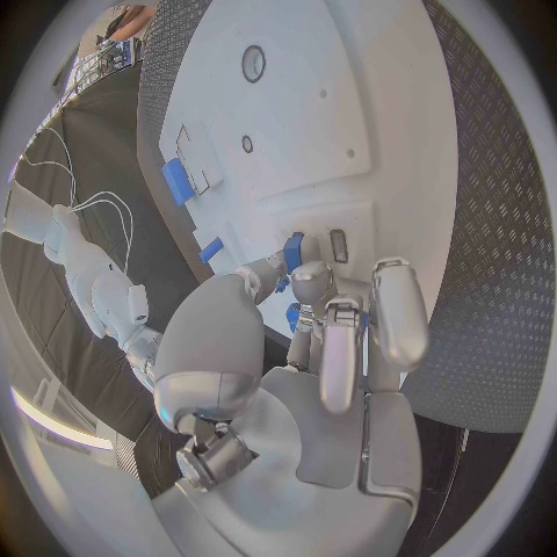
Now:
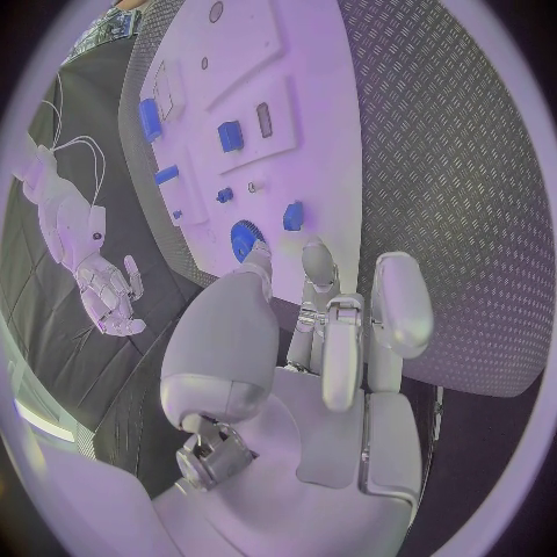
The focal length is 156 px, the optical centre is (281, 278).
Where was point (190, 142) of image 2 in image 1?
[235, 221]
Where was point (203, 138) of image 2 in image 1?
[253, 225]
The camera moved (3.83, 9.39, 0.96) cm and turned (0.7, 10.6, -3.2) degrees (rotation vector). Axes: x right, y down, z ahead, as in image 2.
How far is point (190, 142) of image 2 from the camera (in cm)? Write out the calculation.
In image 1: (235, 221)
Lens distortion: too large to triangulate
Depth by eye ~ 16.9 cm
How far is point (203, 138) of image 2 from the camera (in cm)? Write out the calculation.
In image 1: (253, 225)
Lens distortion: too large to triangulate
Depth by eye ~ 15.6 cm
